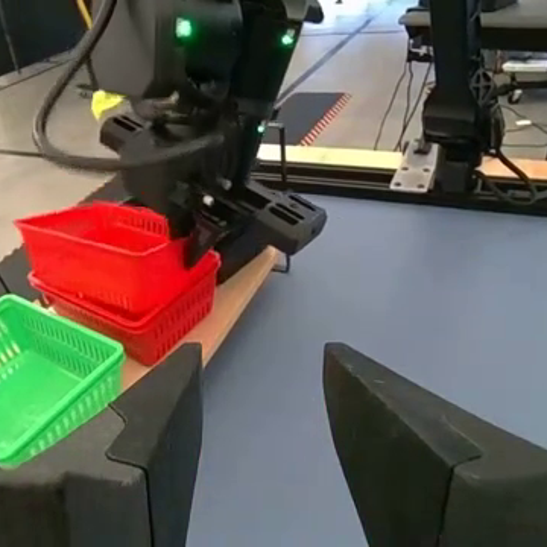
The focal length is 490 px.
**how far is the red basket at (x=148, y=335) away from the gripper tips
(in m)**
~0.300 m

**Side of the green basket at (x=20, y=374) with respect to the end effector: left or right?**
left

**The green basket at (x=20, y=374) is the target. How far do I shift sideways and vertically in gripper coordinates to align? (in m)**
0.183 m left, 0.169 m down

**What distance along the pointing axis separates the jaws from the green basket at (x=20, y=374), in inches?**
~10.8 in

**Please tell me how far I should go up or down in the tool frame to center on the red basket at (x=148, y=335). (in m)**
0.125 m down

